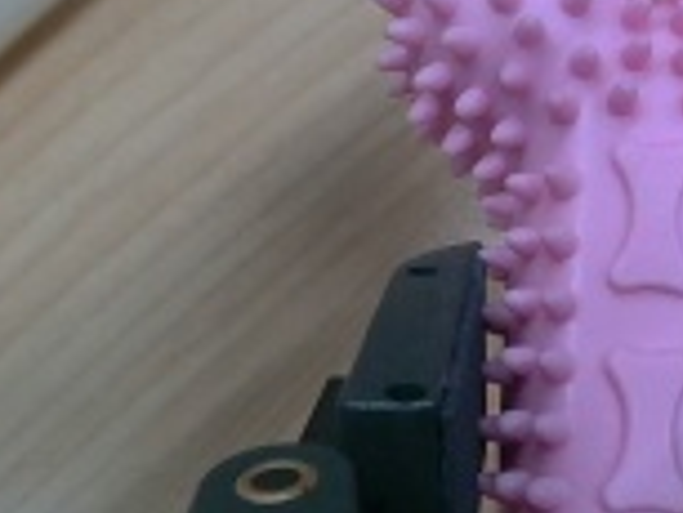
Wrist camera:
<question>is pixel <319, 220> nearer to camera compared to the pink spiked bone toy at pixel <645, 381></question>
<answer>nope</answer>
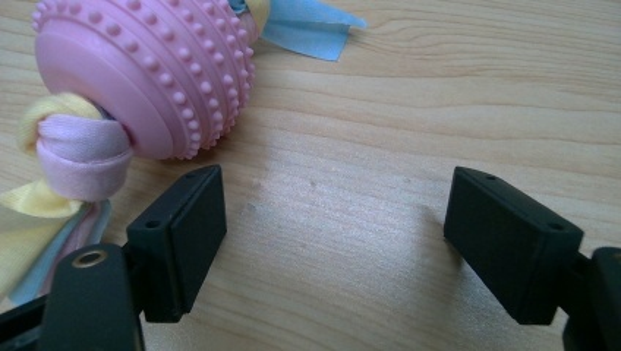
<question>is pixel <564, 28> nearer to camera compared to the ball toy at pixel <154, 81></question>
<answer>nope</answer>
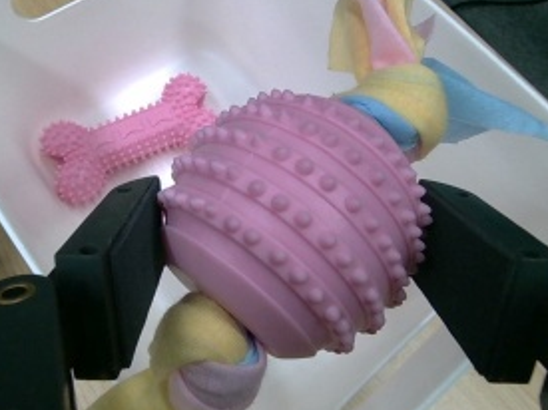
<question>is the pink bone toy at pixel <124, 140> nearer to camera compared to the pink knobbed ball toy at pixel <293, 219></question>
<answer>nope</answer>
